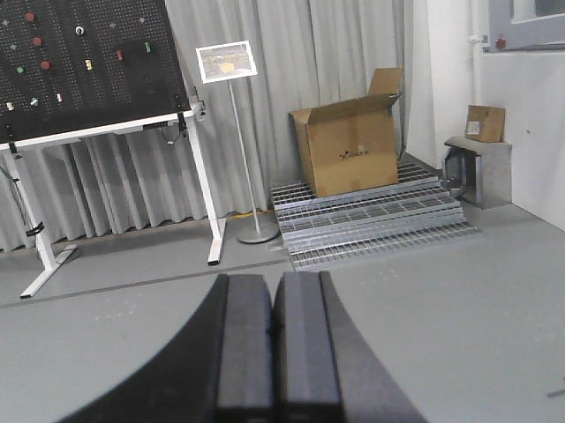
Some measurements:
depth of the point at (109, 69)
I need it in metres. ~2.15 m
From the camera, how far is the point at (104, 218), in metres? ~3.05 m
Check: the point at (551, 220) nearer than 5.2 m to camera? yes
In terms of distance to the camera, which is greater: the point at (296, 189) or the point at (63, 65)? the point at (296, 189)
Based on this photo, what's the distance between the point at (63, 65) and the point at (296, 189), in metres? ~1.48 m
Can you measure the point at (109, 69) to the point at (81, 153), in metres? ~0.96 m
